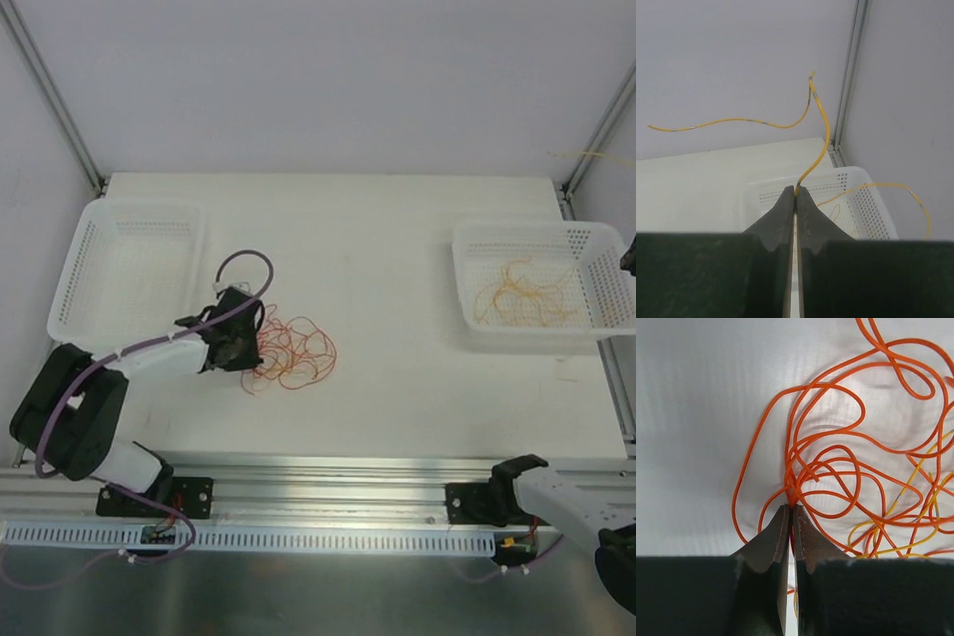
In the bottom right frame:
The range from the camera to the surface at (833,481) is 15cm.
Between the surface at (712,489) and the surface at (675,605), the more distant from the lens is the surface at (712,489).
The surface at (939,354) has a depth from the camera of 13cm.
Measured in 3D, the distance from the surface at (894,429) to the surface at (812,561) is 10cm.
